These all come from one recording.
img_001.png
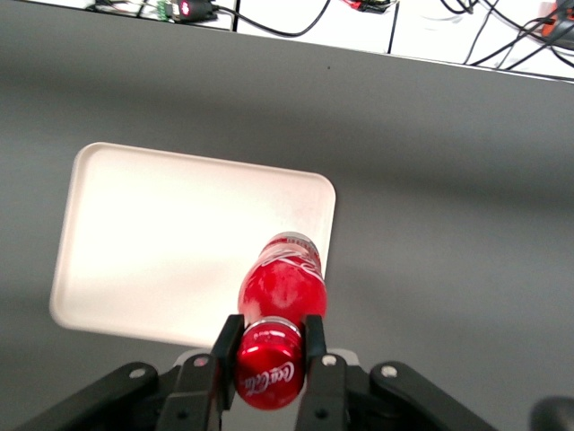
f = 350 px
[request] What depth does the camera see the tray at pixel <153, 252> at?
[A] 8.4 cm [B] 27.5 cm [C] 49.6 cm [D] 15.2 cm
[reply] [C] 49.6 cm
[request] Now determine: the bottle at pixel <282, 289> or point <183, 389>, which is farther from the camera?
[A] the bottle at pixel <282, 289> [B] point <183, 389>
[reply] [A] the bottle at pixel <282, 289>
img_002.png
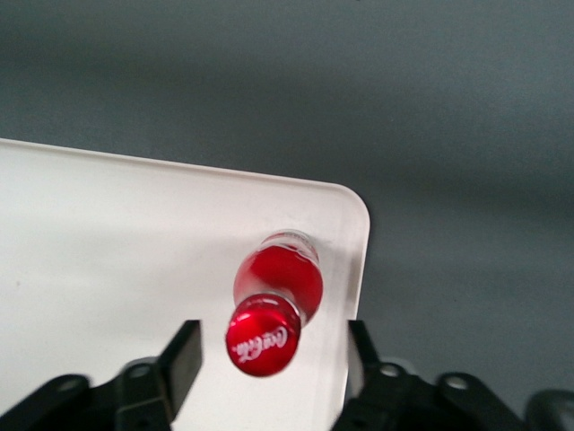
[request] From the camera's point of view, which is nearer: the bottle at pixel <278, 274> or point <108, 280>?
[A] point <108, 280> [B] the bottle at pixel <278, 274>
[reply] [B] the bottle at pixel <278, 274>
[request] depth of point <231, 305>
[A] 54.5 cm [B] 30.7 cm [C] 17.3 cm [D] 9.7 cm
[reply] [B] 30.7 cm
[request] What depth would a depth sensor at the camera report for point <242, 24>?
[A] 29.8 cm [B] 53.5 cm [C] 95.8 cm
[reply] [A] 29.8 cm
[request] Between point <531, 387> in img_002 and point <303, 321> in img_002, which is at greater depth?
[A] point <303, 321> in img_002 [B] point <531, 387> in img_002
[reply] [B] point <531, 387> in img_002
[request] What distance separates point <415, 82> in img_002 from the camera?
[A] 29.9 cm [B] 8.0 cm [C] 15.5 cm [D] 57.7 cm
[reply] [A] 29.9 cm
